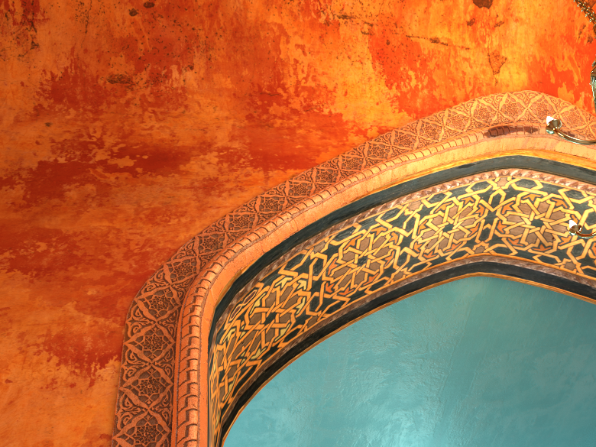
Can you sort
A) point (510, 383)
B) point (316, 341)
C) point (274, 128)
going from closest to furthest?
point (274, 128)
point (316, 341)
point (510, 383)

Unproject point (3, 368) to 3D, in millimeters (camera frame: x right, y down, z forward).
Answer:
(-1022, 530, 2574)

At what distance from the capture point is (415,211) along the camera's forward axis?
392 centimetres

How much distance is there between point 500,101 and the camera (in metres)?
3.96

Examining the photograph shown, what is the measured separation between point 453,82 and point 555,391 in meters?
3.57

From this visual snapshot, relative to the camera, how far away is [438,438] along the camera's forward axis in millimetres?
6332

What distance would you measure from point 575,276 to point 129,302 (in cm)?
311

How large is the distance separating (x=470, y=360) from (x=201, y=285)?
11.2 ft

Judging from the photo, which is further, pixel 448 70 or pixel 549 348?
pixel 549 348

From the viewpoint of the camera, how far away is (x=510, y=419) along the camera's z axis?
625 centimetres

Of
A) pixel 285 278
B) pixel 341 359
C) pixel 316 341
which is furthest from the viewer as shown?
pixel 341 359

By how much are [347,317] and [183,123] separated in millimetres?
1509

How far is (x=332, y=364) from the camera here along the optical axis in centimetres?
533

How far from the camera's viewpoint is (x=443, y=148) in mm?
3723

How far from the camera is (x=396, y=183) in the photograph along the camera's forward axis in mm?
3658

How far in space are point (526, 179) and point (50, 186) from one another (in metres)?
2.69

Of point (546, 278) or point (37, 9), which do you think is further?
point (546, 278)

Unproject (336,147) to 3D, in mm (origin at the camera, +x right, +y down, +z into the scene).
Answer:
(212, -424, 3788)

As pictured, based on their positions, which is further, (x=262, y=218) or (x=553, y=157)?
(x=553, y=157)

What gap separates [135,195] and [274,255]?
27.5 inches

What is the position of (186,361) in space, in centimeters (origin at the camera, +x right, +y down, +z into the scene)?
(-40, 51, 251)

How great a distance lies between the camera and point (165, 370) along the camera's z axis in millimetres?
2553

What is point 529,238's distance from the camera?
439cm
